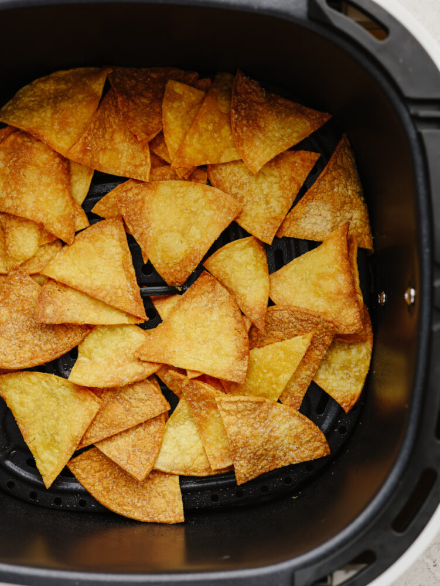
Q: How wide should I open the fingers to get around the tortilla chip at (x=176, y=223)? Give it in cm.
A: Approximately 6.5 centimeters
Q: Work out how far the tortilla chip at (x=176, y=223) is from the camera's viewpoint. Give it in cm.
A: Approximately 48.1 centimeters
